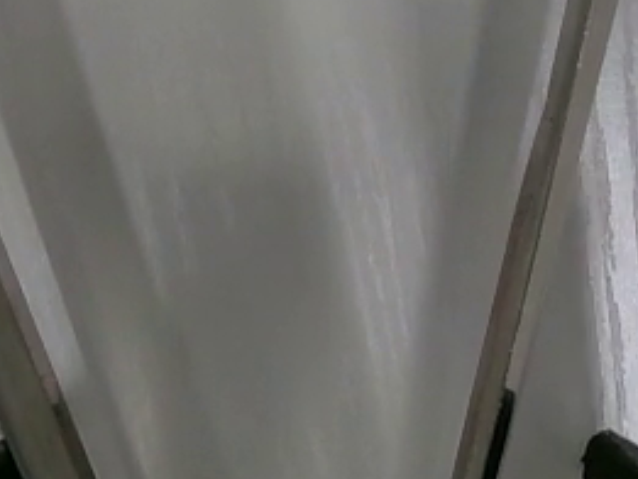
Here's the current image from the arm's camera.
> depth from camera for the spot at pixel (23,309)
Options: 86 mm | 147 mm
147 mm
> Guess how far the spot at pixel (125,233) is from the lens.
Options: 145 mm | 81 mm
145 mm
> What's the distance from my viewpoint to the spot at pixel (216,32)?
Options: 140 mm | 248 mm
140 mm
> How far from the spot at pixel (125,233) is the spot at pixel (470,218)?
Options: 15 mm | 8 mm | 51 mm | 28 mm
51 mm
